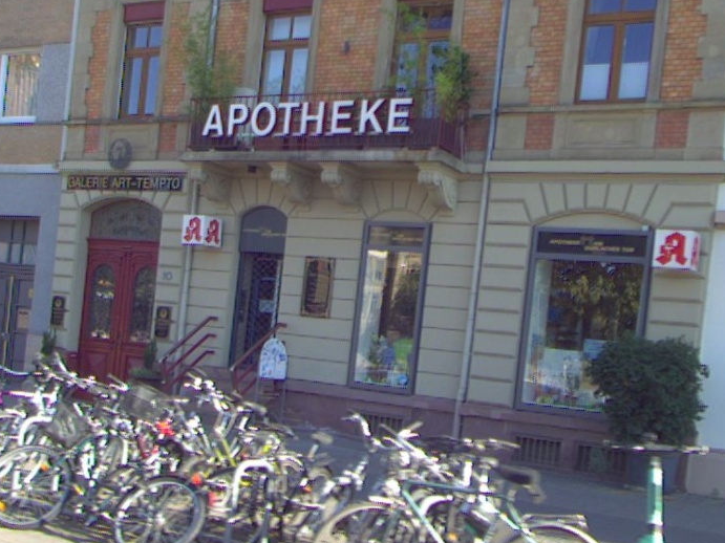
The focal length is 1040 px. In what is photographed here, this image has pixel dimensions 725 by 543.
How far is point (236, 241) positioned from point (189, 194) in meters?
1.33

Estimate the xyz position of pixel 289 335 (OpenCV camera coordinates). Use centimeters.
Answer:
(-130, 111, 1829)

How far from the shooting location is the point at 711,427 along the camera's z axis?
14.7 metres

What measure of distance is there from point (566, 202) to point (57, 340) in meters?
10.7

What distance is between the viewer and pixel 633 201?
15.5 m

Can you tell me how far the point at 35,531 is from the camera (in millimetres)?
6963

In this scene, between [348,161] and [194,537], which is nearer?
[194,537]

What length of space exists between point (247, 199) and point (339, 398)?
4.02 metres

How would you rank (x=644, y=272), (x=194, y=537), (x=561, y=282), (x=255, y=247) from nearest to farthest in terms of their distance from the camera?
1. (x=194, y=537)
2. (x=644, y=272)
3. (x=561, y=282)
4. (x=255, y=247)

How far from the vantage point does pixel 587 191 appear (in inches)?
625

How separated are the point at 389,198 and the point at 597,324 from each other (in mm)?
7210

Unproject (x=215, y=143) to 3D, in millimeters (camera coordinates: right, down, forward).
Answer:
(-2573, -2124, 18290)

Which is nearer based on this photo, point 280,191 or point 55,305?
point 280,191

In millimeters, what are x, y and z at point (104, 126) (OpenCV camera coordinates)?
(-5124, -2743, 20722)

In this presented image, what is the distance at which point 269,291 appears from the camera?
71.9ft

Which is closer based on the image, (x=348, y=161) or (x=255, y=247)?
(x=348, y=161)

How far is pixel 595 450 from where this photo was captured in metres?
14.7

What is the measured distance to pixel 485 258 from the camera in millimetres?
16540

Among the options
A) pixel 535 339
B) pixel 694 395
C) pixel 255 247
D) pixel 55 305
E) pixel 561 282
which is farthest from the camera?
pixel 55 305

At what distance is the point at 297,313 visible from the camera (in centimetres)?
1829

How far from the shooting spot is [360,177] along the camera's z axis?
17744 mm

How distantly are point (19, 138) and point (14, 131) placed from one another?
0.85ft

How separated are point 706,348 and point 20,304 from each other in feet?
47.9
